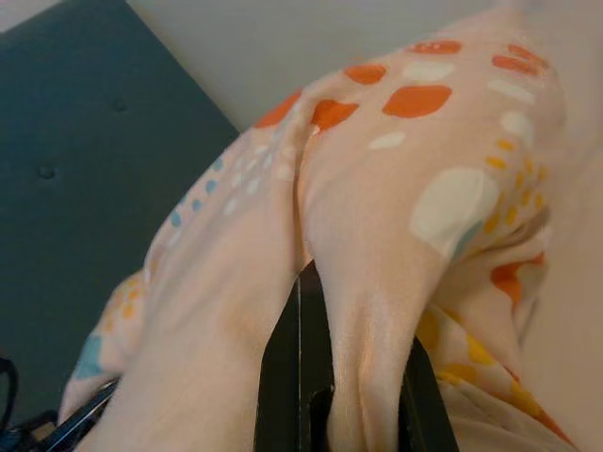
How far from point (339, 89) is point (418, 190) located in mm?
91

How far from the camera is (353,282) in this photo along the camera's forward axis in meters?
0.074

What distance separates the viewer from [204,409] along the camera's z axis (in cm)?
8.6

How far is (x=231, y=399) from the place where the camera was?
0.276 ft

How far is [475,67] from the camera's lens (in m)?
0.144

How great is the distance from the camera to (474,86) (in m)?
0.130

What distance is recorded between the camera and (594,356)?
245 mm

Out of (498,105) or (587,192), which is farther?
(587,192)

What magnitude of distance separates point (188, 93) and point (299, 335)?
98.4 cm

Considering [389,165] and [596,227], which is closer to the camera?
[389,165]

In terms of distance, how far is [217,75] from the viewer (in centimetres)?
95.6

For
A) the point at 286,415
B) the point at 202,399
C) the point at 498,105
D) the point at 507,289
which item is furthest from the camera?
the point at 507,289

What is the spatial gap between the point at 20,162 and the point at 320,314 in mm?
753

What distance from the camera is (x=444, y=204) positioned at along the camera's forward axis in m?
0.084

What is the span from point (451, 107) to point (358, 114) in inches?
1.36

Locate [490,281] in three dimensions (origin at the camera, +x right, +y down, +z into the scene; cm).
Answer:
(7.2, 2.3, 14.5)

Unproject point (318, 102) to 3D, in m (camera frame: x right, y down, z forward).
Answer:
(0.007, -0.050, 0.157)

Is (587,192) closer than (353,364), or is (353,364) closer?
(353,364)

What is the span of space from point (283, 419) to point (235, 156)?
0.161 metres

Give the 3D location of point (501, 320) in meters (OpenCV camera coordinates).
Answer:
(0.074, 0.036, 0.139)

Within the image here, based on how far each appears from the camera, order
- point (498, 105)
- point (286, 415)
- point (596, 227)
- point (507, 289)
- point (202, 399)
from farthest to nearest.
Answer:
point (596, 227) > point (507, 289) > point (498, 105) > point (202, 399) > point (286, 415)

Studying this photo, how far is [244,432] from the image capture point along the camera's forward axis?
0.257ft

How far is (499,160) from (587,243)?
10.88 inches
